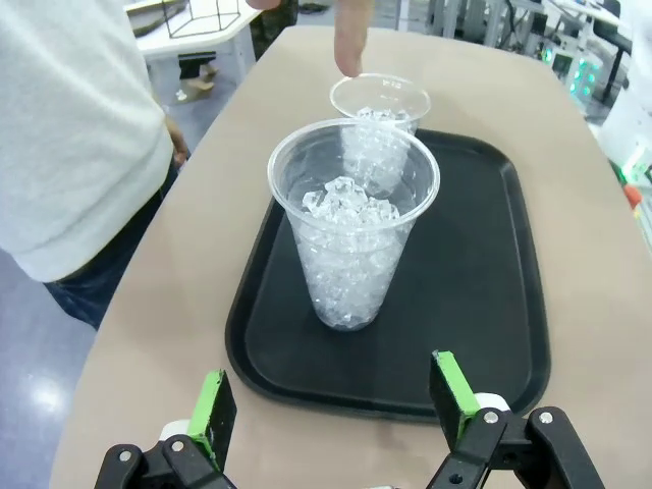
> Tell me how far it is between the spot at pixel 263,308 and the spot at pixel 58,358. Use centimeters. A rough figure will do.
144 cm.
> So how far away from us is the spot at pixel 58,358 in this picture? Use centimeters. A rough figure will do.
120 cm.
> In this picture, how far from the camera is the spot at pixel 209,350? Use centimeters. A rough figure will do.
29 cm.
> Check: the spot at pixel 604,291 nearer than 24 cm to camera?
No.
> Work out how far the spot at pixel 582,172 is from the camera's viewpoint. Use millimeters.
418 mm.
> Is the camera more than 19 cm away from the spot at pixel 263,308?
Yes.
